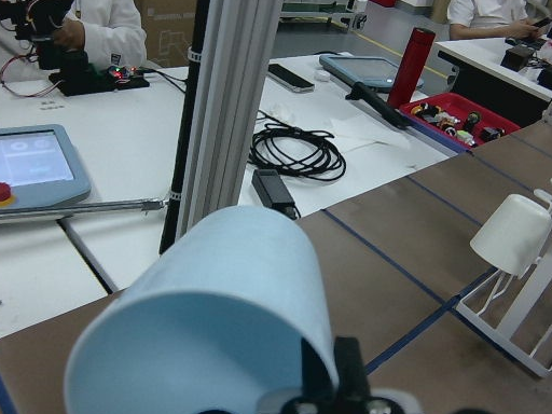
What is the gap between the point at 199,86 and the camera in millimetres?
471

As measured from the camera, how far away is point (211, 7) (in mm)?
430

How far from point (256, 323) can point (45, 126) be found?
2.680 feet

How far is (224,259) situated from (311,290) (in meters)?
0.03

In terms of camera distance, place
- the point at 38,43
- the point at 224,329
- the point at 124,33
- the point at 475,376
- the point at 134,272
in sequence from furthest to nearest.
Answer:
the point at 124,33 → the point at 38,43 → the point at 134,272 → the point at 475,376 → the point at 224,329

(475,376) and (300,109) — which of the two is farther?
(300,109)

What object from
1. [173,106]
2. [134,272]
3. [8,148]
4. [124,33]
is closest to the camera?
[134,272]

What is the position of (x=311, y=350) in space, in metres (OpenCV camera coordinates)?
(0.010, 0.042, 0.147)

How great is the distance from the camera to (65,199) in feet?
2.44

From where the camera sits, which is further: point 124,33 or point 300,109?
point 124,33

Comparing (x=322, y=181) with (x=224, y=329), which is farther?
(x=322, y=181)

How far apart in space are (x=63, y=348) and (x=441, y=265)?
1.698 ft

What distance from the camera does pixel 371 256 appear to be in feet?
2.37

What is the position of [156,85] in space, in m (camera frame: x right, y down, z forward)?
(-0.283, -0.289, 1.194)

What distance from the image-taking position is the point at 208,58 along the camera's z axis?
450 millimetres

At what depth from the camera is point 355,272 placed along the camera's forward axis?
27.02 inches

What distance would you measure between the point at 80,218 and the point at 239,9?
474 millimetres

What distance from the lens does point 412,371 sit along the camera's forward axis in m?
0.57

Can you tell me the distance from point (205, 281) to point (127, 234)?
26.14 inches

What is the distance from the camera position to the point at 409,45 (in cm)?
132.6

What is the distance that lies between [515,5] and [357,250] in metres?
2.62

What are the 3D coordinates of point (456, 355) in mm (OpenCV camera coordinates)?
(220, 180, 606)

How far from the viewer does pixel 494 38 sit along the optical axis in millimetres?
2458
